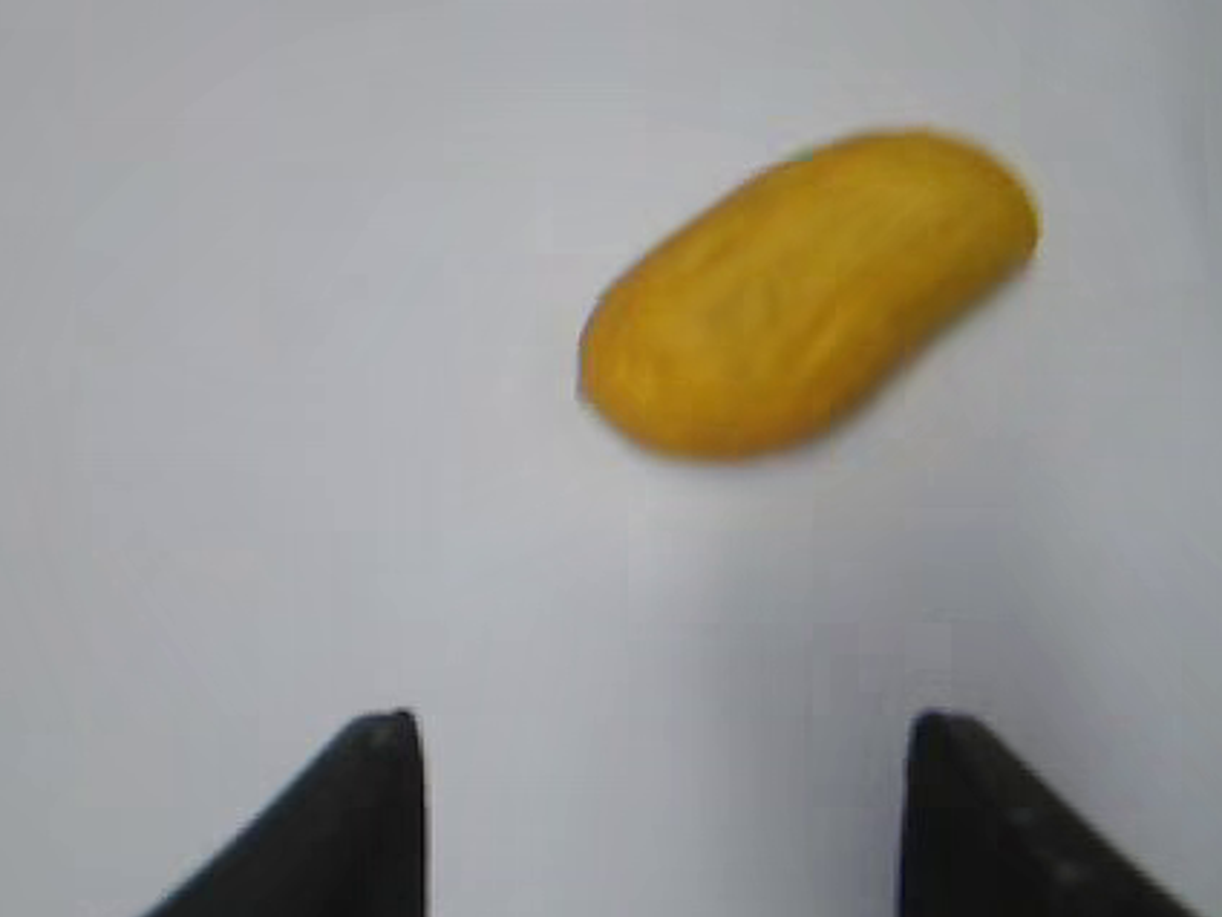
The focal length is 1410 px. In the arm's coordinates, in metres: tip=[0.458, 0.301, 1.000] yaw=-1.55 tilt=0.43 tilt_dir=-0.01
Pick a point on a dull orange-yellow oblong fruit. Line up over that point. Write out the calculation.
Dull orange-yellow oblong fruit: at (785, 304)
Spot straight below the gripper: (634, 643)
Error right in the picture ≈ 0.034 m
Error up in the picture ≈ 0.079 m
Picture right, in the arm's axes = (cos(yaw), sin(yaw)) = (cos(-1.55), sin(-1.55)) = (0.021, -1.000)
Picture up, in the arm's axes = (-sin(yaw), cos(yaw)) = (1.000, 0.021)
Move = error right × picture right + error up × picture up = 0.034 × (0.021, -1.000) + 0.079 × (1.000, 0.021) = (0.080, -0.032) m
Target = tip + move = (0.458, 0.301) + (0.080, -0.032) = (0.538, 0.269) m
Length of the move = √(0.080² + (-0.032)²) = 0.086 m
Lined up before moving (within 0.02 m)? 0.086 ≥ 0.02, so no
